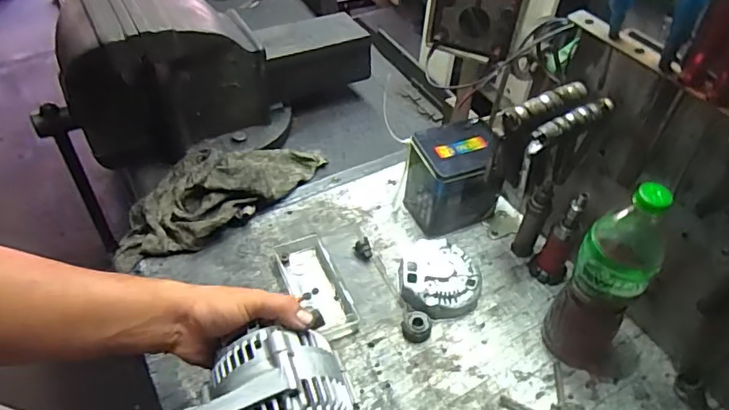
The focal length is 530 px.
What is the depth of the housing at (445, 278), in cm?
73.7
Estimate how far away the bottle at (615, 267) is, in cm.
59.8
